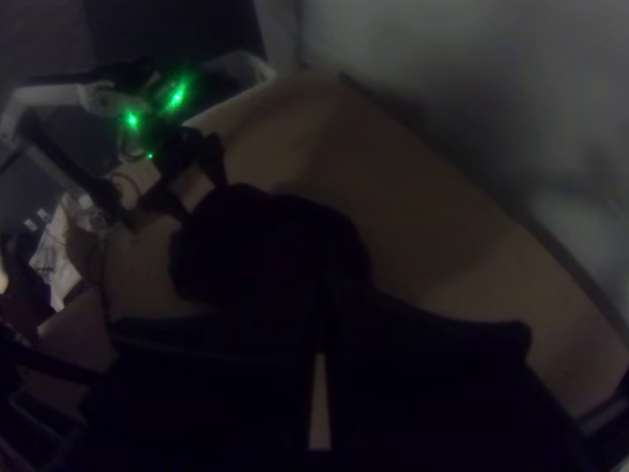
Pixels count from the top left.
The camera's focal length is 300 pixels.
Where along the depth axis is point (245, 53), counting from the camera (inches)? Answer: ~38 inches
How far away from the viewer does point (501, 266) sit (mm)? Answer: ~440 millimeters
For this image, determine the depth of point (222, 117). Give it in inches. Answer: ~30 inches
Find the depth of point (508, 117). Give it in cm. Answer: ~48 centimeters
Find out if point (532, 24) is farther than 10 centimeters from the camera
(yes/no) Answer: Yes
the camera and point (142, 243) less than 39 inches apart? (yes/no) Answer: Yes
